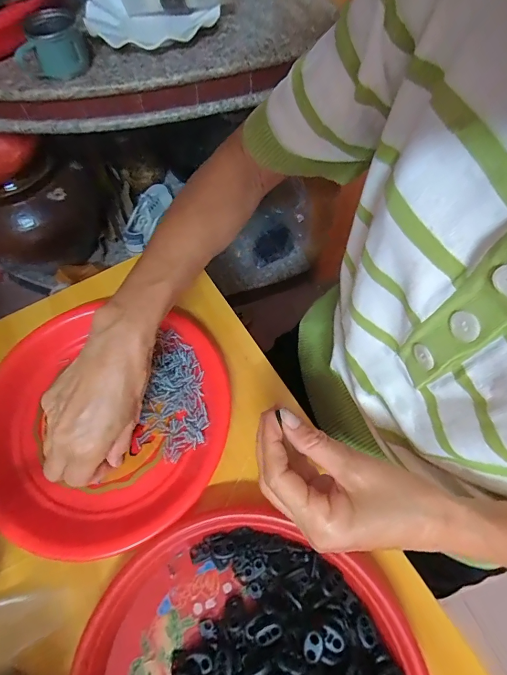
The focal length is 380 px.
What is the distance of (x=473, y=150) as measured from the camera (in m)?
0.190

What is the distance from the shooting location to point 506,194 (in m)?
0.180

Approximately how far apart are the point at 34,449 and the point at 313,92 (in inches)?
14.93

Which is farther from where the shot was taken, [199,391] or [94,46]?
[94,46]

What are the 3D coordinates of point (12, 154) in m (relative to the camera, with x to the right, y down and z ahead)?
(-0.452, -0.344, 0.668)

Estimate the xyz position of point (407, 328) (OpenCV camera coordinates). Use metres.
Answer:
(0.102, -0.006, 0.256)

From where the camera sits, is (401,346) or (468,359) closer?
(468,359)

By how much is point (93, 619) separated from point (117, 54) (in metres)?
0.610

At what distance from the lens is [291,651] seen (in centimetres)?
26.7

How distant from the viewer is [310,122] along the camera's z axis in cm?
27.8

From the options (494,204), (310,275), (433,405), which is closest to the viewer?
(494,204)

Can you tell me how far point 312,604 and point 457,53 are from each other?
359 mm

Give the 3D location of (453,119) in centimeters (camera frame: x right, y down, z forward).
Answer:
(10.4, -11.4, 19.8)

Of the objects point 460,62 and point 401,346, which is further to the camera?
point 401,346

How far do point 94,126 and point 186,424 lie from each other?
43.2cm

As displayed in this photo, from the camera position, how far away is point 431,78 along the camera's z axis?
8.18 inches

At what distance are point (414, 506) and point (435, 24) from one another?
26.7 centimetres

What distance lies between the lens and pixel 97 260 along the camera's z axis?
94.6cm

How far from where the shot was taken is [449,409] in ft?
0.824

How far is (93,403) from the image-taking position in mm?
265

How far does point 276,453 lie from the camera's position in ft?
0.818

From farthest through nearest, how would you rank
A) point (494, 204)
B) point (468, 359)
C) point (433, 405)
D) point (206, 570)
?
1. point (206, 570)
2. point (433, 405)
3. point (468, 359)
4. point (494, 204)

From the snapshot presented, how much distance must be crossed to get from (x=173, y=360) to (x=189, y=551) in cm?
16.8
